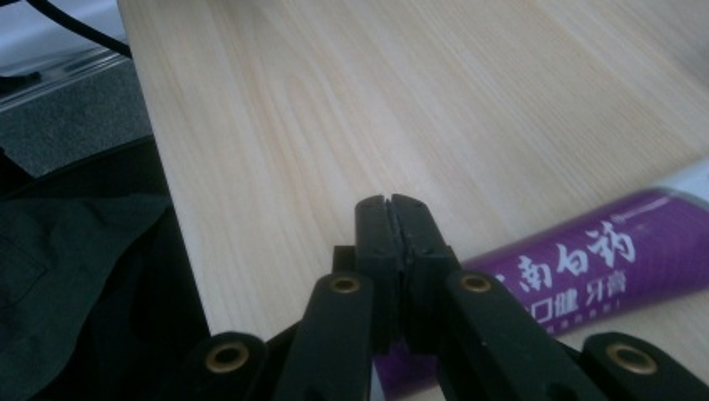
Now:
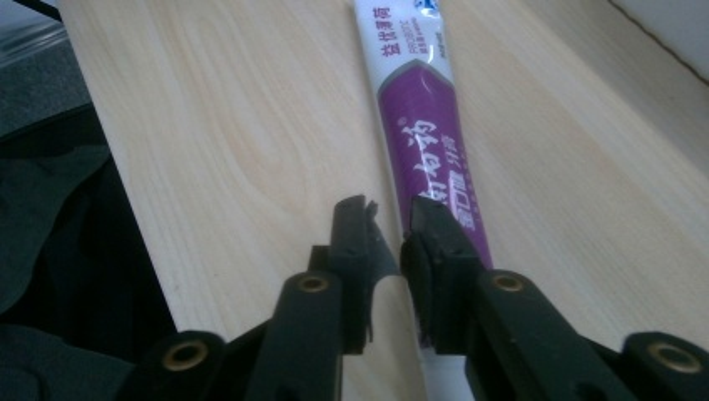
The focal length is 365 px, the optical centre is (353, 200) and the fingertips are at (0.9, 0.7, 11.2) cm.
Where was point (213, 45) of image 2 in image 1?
[303, 109]
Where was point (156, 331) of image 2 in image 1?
out of view
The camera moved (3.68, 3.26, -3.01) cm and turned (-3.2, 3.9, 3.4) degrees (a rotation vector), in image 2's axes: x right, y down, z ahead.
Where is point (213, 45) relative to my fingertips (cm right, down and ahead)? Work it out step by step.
Match in image 1: (303, 109)
Lens distortion: small
Corrected for the turn = (303, 109) rotated by (3.2, -3.9, -3.4) degrees = (270, 90)
Shift in x = 270 - 213 = 57 px
Pixels from centre = 270 - 353 = -83 px
Depth = (focal length × move right - pixels from centre × move ahead) / shift = (365 × 3.68 - (-83) × (-3.01)) / 57 = (1343.2 - 249.83) / 57 = 1093.37 / 57 = 19.2 cm
Right of the camera = (x - centre x) × depth / focal length = (213 - 353) × 19.2 / 365 = -7.4 cm
Down from the camera = (y - centre y) × depth / focal length = (45 - 200) × 19.2 / 365 = -8.2 cm
Offset = (right, down, depth) - fingertips = (-7.4, -8.2, 19.2) - (0.9, 0.7, 11.2) = (-8.3, -8.9, 8.0) cm
If I closed now, would that point be between the fingertips? no
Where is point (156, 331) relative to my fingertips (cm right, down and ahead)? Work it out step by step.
Match in image 1: out of view, so can't triangulate
Estimated depth ≈ 21.9 cm
Right of the camera ≈ -12.0 cm
Down from the camera ≈ 8.0 cm
Offset = (right, down, depth) - fingertips = (-12.0, 8.0, 21.9) - (0.9, 0.7, 11.2) = (-12.9, 7.3, 10.7) cm
If I closed now, would that point be between the fingertips? no
